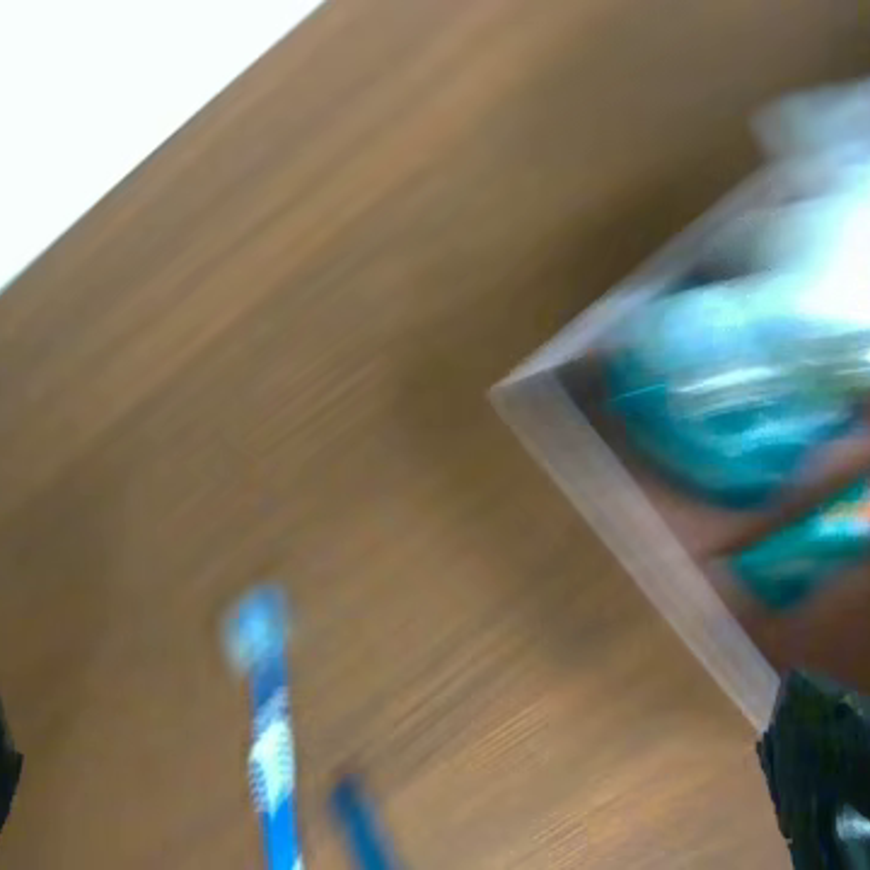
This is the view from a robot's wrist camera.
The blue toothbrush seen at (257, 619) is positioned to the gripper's left.
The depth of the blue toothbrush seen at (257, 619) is 17.3 inches.
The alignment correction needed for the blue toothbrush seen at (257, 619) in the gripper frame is 3.0 inches to the left and 8.4 inches down.
